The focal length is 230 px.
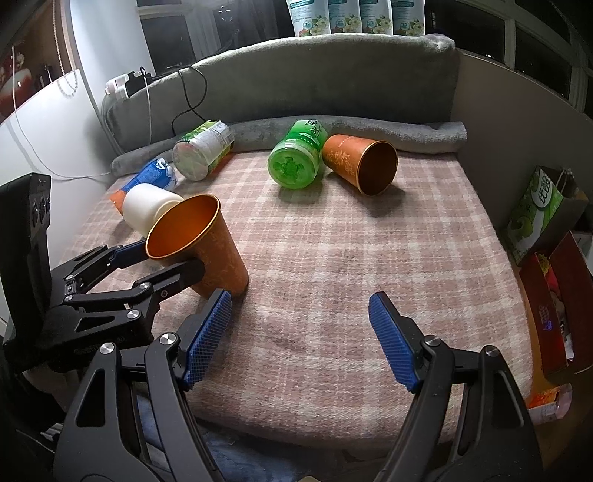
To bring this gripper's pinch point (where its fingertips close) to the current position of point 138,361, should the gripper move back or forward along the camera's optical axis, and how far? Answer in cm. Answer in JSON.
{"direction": "back", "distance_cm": 6.9}

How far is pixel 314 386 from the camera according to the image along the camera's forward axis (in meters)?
0.144

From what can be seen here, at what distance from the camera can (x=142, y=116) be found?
40.8 cm

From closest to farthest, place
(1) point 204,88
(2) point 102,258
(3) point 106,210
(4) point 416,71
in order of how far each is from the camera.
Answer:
(2) point 102,258, (4) point 416,71, (1) point 204,88, (3) point 106,210

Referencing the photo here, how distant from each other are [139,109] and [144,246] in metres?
0.454

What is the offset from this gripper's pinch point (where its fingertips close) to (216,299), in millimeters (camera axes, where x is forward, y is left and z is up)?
(-28, 40, 5)

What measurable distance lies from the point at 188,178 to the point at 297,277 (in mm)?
283

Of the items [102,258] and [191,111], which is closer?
[102,258]

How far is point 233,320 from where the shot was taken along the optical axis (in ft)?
0.627

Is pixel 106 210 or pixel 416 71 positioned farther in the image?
pixel 106 210

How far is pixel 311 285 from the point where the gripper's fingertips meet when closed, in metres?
0.077

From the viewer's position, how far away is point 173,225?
0.610 ft

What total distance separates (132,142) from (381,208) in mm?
636

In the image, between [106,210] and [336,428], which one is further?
[106,210]

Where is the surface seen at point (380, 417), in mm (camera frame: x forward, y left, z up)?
(118, -60, -133)

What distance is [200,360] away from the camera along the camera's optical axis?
7.2cm

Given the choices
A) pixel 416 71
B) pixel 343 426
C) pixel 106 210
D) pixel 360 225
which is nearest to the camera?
pixel 343 426

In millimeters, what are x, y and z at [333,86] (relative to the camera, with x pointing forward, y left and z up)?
(326, -60, 251)

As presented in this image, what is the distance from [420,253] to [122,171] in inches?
26.90

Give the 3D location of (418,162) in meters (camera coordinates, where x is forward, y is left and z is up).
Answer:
(0.307, -0.186, 0.111)

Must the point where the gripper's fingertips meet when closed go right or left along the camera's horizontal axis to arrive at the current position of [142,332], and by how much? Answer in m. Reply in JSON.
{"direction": "left", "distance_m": 0.078}

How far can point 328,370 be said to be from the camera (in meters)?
0.151

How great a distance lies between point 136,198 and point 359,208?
11.26 inches

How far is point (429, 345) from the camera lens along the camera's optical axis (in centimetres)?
6.8

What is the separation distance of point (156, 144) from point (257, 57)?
1.015 feet

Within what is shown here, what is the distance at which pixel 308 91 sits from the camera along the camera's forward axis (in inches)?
13.43

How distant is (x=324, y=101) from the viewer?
0.351 metres
